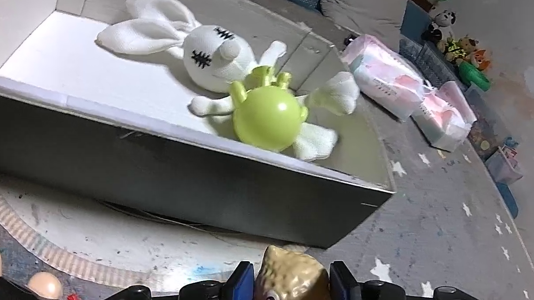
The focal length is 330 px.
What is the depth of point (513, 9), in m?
1.693
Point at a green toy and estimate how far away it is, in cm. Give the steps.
Pixel: (268, 118)
Edge pixels: (234, 126), (294, 96)
Size in the image = √((294 - 234)² + (126 - 96)²) = 67 px
Actual size ≈ 4.8 cm
Depth = focal length × actual size / size in the image = 330 × 4.8 / 67 = 23.6 cm
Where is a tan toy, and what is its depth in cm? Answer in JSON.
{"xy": [290, 281], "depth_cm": 15.4}
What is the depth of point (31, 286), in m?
0.114
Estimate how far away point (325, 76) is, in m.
0.305
